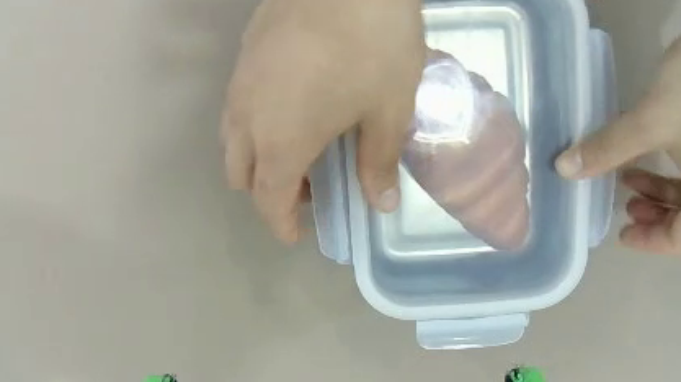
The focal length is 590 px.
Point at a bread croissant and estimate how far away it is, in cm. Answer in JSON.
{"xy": [485, 165], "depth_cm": 31.2}
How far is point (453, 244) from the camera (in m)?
0.38
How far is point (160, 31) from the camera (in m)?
0.35
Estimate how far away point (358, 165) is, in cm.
29.1
